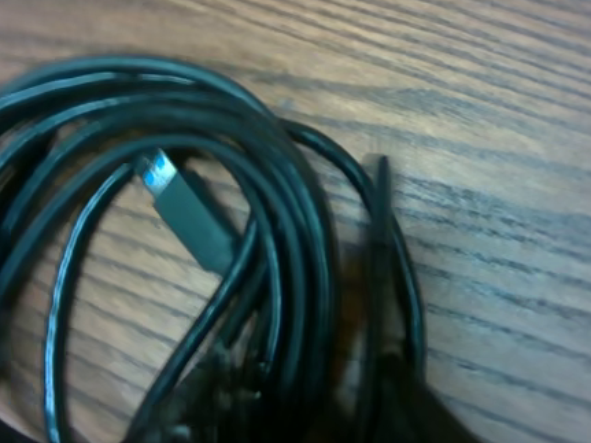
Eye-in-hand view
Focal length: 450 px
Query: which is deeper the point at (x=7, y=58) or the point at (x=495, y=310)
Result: point at (x=7, y=58)
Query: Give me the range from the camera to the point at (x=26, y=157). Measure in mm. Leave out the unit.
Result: 135
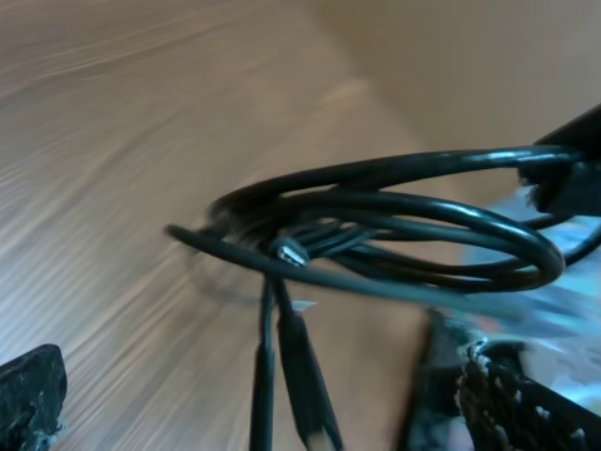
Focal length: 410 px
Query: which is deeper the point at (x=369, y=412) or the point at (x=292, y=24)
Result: point at (x=292, y=24)
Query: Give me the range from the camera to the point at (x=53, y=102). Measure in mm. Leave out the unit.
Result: 403
